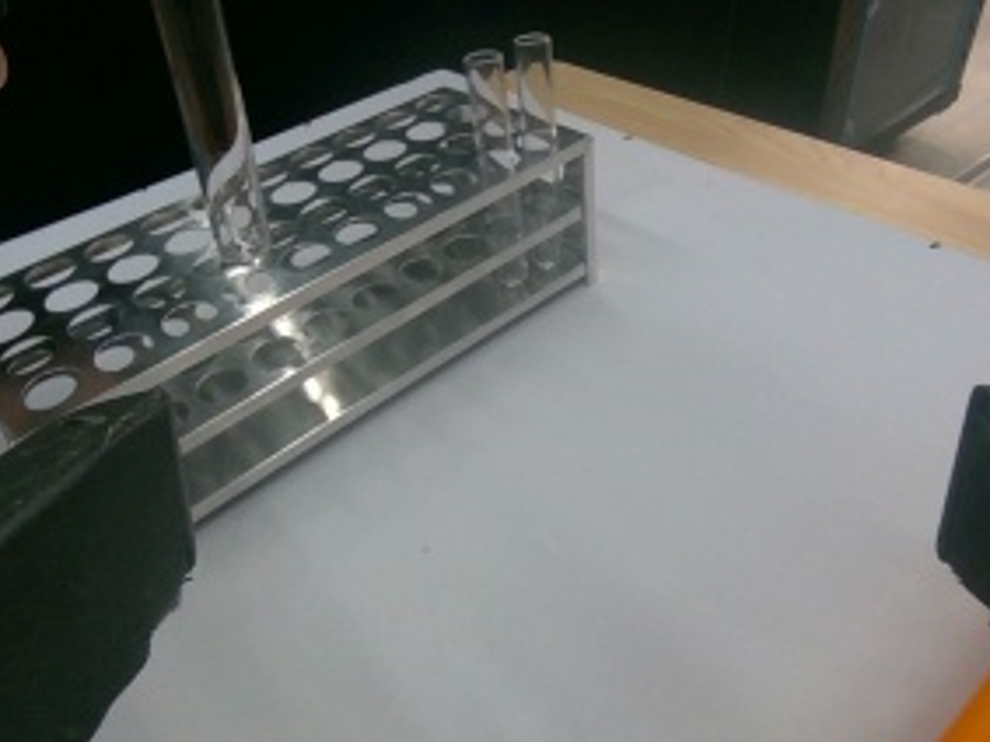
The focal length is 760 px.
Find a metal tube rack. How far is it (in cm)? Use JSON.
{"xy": [432, 239], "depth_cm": 30.8}
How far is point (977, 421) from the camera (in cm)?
7.8
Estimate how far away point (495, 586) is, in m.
0.253
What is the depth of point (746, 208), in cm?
40.7
